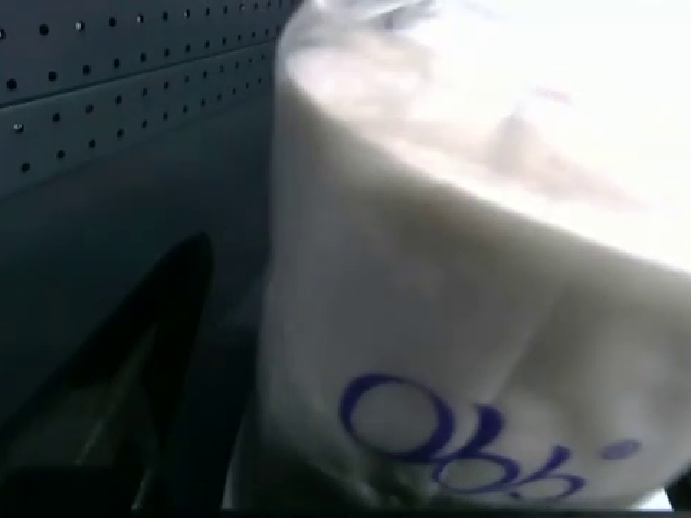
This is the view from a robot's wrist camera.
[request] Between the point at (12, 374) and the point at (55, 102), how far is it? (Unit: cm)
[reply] 17.8
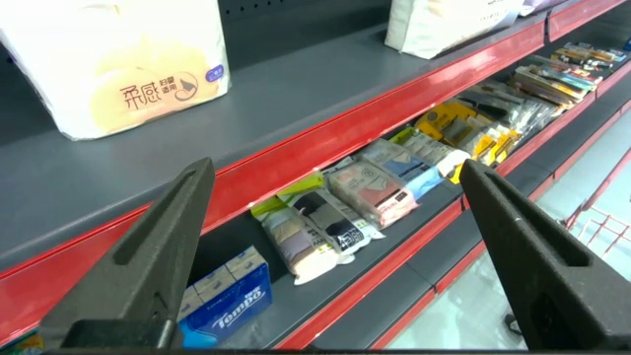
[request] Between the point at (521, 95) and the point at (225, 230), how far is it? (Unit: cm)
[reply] 98.7
